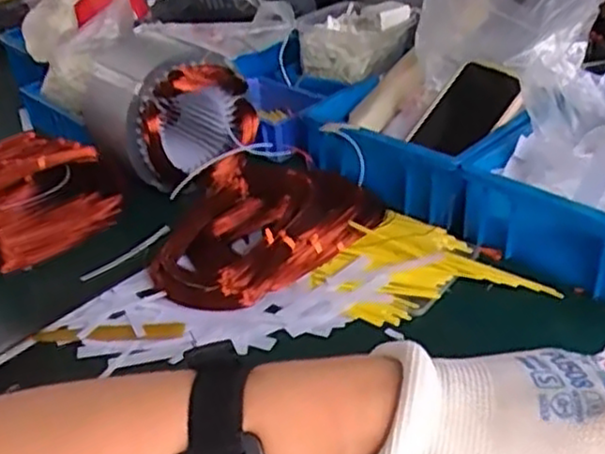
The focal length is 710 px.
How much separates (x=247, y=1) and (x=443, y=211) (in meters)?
0.461

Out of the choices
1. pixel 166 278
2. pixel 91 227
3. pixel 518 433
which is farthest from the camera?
pixel 91 227

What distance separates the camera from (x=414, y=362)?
268mm

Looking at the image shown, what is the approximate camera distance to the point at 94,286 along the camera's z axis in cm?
65.8

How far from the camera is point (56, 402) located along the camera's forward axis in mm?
291

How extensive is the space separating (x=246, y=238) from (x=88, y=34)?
1.262 ft

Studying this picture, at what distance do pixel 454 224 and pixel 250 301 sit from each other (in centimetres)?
22.7

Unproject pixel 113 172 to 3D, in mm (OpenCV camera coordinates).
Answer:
(-205, -60, 766)

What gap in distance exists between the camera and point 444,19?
2.653 ft

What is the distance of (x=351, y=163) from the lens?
2.606ft

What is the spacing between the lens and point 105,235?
72.4 cm

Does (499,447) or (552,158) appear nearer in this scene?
(499,447)

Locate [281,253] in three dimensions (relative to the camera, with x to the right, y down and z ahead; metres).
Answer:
(-0.019, 0.024, 0.649)

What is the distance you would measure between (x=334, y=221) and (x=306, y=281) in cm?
6.9

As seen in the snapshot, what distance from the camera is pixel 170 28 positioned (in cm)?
91.7

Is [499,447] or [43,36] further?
[43,36]

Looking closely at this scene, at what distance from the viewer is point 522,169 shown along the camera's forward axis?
718 mm

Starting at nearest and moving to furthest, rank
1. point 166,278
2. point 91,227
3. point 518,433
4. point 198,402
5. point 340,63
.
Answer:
point 518,433 → point 198,402 → point 166,278 → point 91,227 → point 340,63

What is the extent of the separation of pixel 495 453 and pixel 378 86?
2.138 feet

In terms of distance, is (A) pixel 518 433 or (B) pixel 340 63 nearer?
(A) pixel 518 433

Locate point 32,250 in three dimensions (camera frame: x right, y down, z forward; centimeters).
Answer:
(-26.8, 2.4, 69.6)

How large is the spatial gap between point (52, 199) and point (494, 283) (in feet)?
1.537

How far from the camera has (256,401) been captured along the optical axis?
0.272 meters
